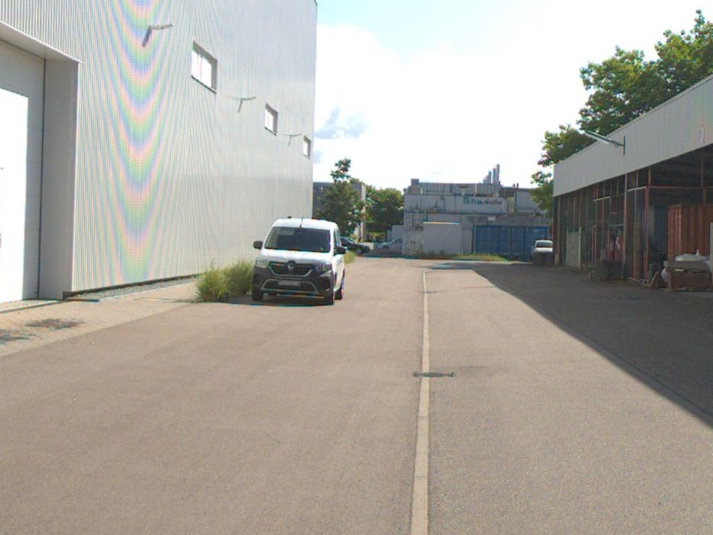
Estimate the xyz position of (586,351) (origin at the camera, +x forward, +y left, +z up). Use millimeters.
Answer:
(16896, -3166, -1105)

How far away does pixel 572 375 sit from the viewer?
14112 millimetres

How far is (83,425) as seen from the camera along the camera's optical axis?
9846 millimetres

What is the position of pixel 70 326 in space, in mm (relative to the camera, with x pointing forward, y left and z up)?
(18513, 4181, -826)

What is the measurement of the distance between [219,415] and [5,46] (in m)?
13.4

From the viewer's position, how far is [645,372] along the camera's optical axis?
1411cm

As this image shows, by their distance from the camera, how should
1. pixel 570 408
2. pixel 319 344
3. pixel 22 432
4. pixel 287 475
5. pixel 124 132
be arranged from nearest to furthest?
pixel 287 475, pixel 22 432, pixel 570 408, pixel 319 344, pixel 124 132

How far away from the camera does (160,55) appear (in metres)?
31.3

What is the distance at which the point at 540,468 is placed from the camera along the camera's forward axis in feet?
27.4

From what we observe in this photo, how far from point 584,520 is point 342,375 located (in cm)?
748

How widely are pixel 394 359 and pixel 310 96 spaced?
55987 millimetres

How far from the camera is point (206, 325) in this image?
66.2 feet

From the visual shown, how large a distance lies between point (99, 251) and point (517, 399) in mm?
15637

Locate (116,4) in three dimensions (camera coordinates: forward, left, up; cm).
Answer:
(2686, 514, 539)

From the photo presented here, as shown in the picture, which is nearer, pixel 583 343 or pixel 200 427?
pixel 200 427

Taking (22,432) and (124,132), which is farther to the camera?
(124,132)

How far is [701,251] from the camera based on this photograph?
39736 millimetres

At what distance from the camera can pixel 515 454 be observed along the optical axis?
897cm

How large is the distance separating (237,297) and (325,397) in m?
16.2

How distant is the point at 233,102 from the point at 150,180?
42.3ft

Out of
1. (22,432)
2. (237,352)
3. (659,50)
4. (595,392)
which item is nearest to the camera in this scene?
(22,432)

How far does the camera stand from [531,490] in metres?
7.70

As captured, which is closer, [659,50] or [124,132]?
[124,132]
